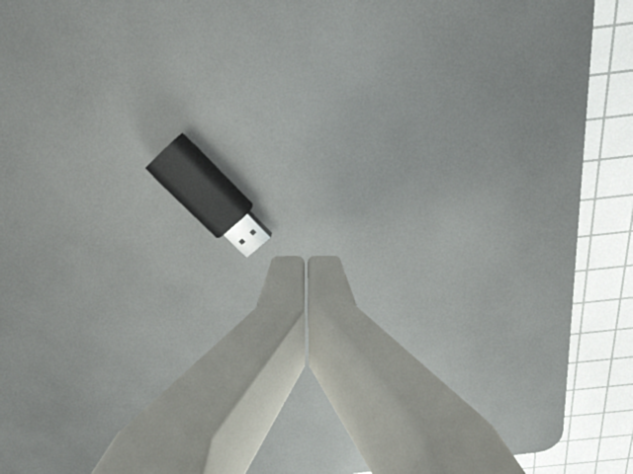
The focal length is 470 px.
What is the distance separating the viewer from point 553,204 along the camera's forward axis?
16.6cm

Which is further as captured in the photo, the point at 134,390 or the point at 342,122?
the point at 134,390

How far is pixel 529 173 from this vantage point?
0.532 feet

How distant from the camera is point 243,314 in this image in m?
0.182

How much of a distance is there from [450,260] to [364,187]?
0.044m

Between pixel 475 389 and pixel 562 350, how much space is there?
0.038 meters

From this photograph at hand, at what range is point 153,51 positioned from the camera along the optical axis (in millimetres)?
146

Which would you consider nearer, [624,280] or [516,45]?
[516,45]

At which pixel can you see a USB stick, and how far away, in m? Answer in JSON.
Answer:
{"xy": [209, 195], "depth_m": 0.153}

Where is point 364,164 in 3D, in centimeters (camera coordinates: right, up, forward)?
(1.6, 2.5, 16.0)

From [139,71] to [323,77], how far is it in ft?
0.191

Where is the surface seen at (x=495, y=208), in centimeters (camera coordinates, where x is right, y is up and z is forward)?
(6.4, 1.0, 16.7)

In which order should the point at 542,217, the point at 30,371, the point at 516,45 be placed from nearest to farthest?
the point at 516,45 < the point at 542,217 < the point at 30,371

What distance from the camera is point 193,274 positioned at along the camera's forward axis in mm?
175

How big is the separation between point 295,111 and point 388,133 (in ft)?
0.104

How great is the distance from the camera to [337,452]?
0.685 ft

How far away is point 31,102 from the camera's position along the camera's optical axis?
0.496 ft

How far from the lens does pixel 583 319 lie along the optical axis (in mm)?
185
